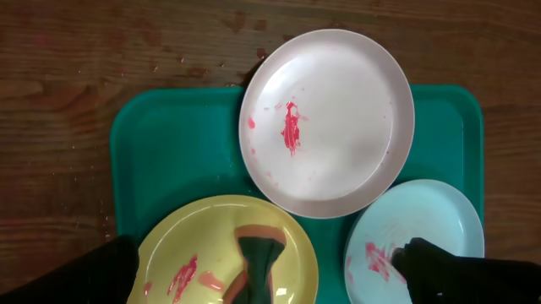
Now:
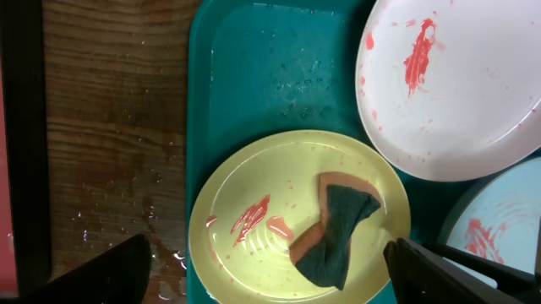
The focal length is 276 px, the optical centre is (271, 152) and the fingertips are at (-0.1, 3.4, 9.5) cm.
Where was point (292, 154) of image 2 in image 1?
[209, 216]
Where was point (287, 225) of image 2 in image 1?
[216, 278]
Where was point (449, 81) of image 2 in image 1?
[319, 141]
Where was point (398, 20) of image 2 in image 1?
[269, 106]
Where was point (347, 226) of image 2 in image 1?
[259, 270]
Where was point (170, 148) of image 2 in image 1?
[104, 229]
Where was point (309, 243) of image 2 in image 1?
[235, 291]
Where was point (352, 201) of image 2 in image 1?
[259, 248]
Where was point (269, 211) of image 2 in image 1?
[198, 268]
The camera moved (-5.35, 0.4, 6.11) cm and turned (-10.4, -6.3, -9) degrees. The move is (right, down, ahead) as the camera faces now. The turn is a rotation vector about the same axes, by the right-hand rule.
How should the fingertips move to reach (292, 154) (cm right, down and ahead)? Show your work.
Match in image 1: (209, 216)
Lens distortion: small
With the camera's turn undone = (209, 216) rotated by (10.4, 6.3, 9) degrees = (236, 157)
Disparity in x = 236 - 292 = -56 px
Pixels from centre = 236 - 271 = -35 px
Depth = (focal length × move right - pixels from centre × move ahead) / disparity = (276 × (-5.35) - (-35) × 6.11) / (-56) = (-1476.6 - (-213.85)) / (-56) = -1262.75 / (-56) = 22.5 cm
Right of the camera = (x - centre x) × depth / focal length = (292 - 271) × 22.5 / 276 = 1.7 cm
Down from the camera = (y - centre y) × depth / focal length = (154 - 152) × 22.5 / 276 = 0.2 cm
From the fingertips = (right, down, depth) - fingertips = (1.7, 0.2, 22.5) - (-0.1, 3.4, 9.5) = (1.8, -3.2, 13.0) cm
Would closing now pinch that exact spot? no
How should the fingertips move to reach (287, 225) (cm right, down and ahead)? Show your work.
Match in image 1: (216, 278)
Lens distortion: small
With the camera's turn undone = (216, 278) rotated by (10.4, 6.3, 9) degrees = (236, 213)
Disparity in x = 236 - 287 = -51 px
Pixels from centre = 236 - 271 = -35 px
Depth = (focal length × move right - pixels from centre × move ahead) / disparity = (276 × (-5.35) - (-35) × 6.11) / (-51) = (-1476.6 - (-213.85)) / (-51) = -1262.75 / (-51) = 24.8 cm
Right of the camera = (x - centre x) × depth / focal length = (287 - 271) × 24.8 / 276 = 1.4 cm
Down from the camera = (y - centre y) × depth / focal length = (225 - 152) × 24.8 / 276 = 6.6 cm
From the fingertips = (right, down, depth) - fingertips = (1.4, 6.6, 24.8) - (-0.1, 3.4, 9.5) = (1.5, 3.2, 15.3) cm
Would closing now pinch that exact spot? no
